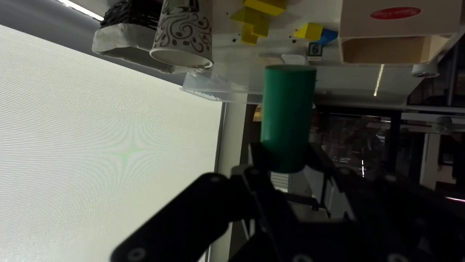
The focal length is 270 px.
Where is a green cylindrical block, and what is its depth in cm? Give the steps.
Position in the image: (288, 112)
Opposite edges: (262, 117), (311, 120)
Span in pixels = √((311 - 262)² + (120 - 117)²) = 49 px
Real span ≈ 2.8 cm
Distance from the camera = focal length · real span / span in pixels = 270 · 2.8 / 49 = 15.4 cm
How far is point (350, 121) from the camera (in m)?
1.350
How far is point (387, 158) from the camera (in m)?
1.278
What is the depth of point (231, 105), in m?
1.189
